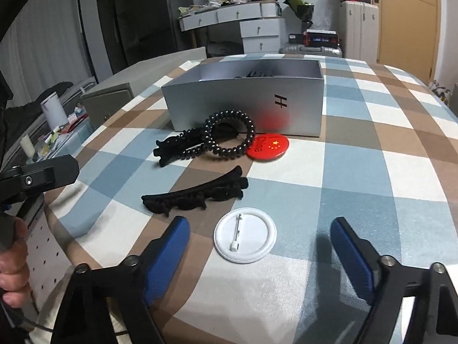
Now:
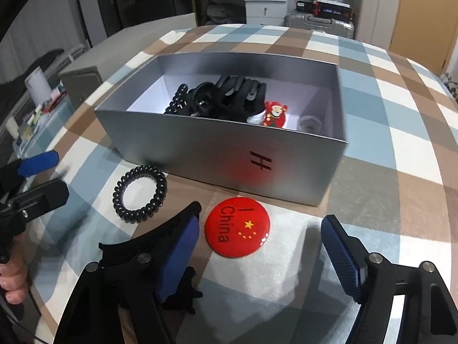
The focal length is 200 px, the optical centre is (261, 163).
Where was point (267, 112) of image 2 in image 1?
hidden
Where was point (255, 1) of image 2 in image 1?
[251, 37]
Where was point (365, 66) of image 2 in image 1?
[347, 72]
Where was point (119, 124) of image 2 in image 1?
[182, 94]
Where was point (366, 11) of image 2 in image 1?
[351, 36]
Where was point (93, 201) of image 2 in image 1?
[146, 157]
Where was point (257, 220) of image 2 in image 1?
[282, 141]
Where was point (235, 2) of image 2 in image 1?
[232, 40]
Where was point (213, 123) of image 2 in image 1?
[254, 79]
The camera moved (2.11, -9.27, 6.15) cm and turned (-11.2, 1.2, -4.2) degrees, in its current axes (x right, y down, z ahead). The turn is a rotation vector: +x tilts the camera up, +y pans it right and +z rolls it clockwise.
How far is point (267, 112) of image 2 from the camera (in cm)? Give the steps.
In image 1: hidden, so can't triangulate
Depth by eye: about 16.8 cm
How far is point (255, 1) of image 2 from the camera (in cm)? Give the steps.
In image 1: (251, 37)
Lens distortion: too large to triangulate
Depth by eye: about 118.4 cm
